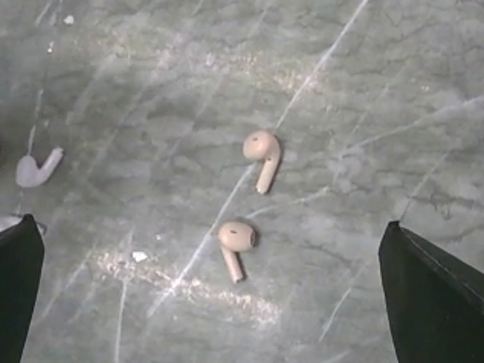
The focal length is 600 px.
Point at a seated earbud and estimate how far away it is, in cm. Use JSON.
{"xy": [29, 174], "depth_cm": 34.3}
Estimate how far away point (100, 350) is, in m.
0.337
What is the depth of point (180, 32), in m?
0.326
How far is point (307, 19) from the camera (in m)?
0.305
